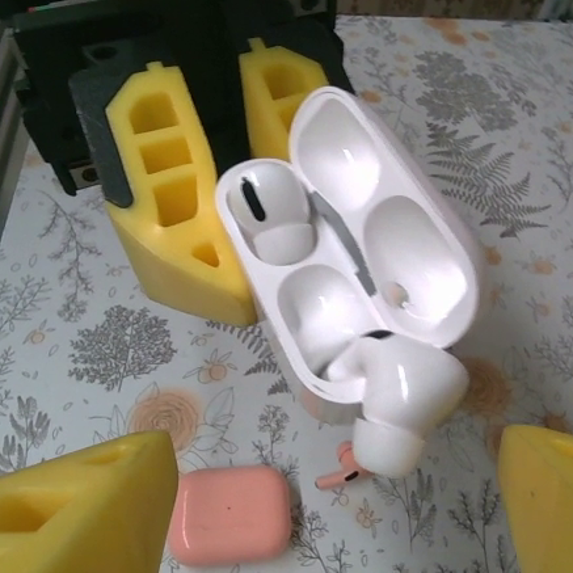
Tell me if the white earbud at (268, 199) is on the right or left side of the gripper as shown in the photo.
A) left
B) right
A
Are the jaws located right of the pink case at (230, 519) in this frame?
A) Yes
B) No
A
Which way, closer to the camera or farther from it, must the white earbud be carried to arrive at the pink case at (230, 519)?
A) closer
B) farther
B
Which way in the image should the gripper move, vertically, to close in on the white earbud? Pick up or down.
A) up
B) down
A
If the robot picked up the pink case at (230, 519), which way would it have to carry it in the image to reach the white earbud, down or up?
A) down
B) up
B
